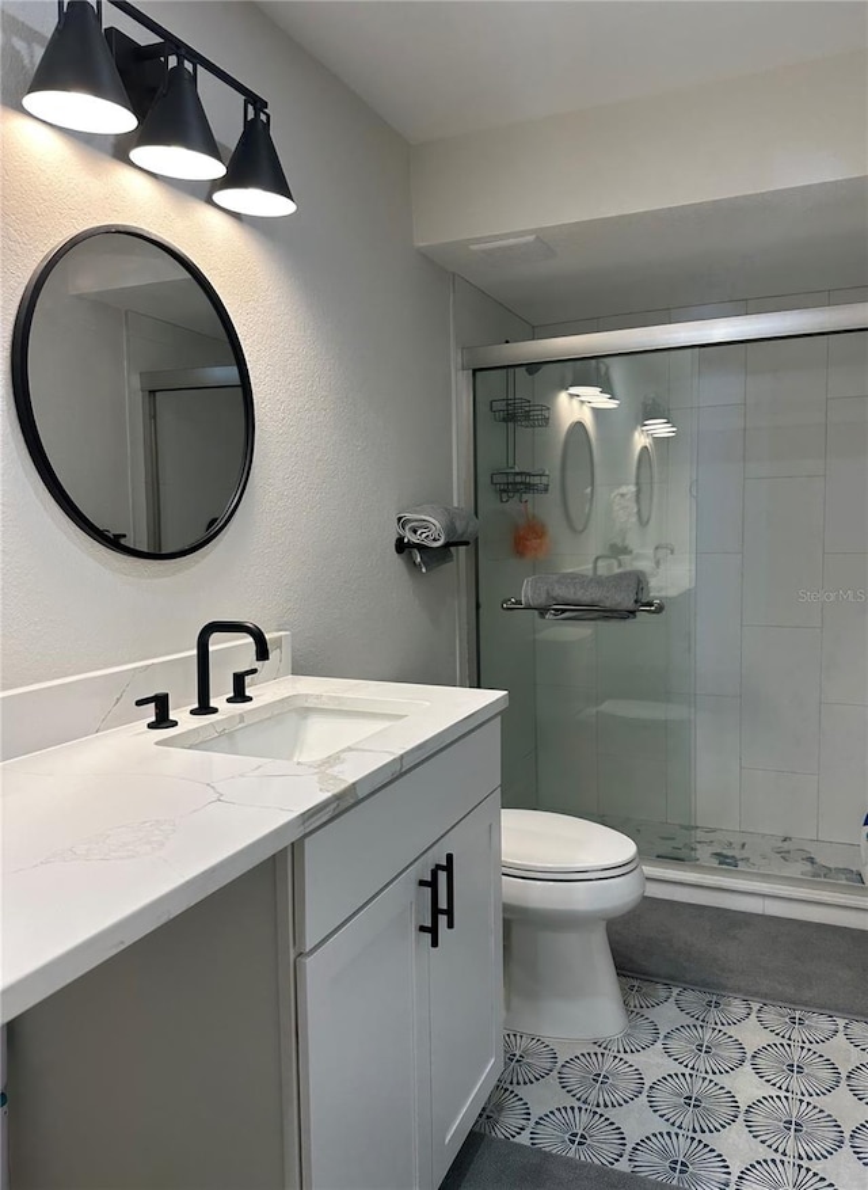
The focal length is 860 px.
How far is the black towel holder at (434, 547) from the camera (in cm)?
258.8
